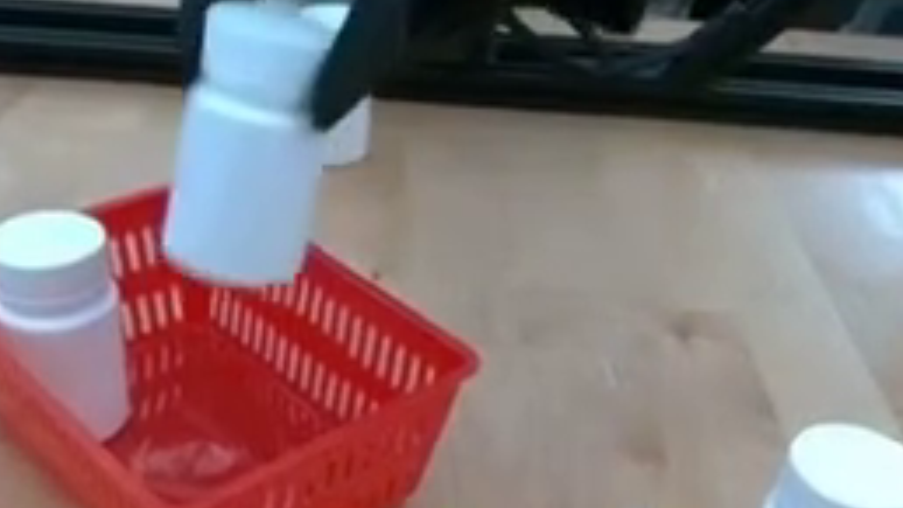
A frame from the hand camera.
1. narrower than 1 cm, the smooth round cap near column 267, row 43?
No.
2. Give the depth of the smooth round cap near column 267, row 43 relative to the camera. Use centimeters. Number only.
28.6
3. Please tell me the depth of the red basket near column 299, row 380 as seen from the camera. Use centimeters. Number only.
40.5
